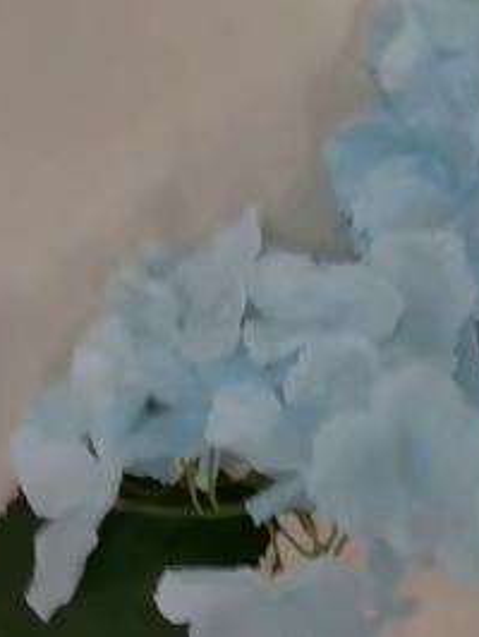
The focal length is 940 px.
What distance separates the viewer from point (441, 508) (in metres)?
0.247

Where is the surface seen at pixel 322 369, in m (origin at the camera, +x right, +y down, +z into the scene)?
(0.023, 0.014, 0.261)

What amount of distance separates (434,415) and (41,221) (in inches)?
5.49

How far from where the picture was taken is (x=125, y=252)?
1.034 feet

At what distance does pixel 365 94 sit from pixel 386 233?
0.177ft

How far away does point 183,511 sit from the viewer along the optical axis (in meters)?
0.277

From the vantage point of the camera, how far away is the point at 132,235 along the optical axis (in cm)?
31.4

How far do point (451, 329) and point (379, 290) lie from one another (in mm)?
24

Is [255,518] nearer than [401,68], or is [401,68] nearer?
[255,518]

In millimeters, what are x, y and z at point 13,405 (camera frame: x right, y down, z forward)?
(-73, 28, 320)

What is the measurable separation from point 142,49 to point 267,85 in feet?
0.139

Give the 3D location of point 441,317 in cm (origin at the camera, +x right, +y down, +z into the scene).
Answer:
(5.8, 0.0, 26.5)

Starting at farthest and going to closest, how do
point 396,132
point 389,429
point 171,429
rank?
point 396,132 > point 171,429 > point 389,429

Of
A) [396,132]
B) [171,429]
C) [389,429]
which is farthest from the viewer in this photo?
[396,132]

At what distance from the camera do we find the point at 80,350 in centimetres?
30.4

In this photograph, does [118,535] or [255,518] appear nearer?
[255,518]

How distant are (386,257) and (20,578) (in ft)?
0.513

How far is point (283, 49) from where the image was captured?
12.17 inches

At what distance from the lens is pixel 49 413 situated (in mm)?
308

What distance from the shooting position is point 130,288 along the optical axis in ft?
1.006

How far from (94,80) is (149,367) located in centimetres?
9.2

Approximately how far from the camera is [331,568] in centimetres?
24.8
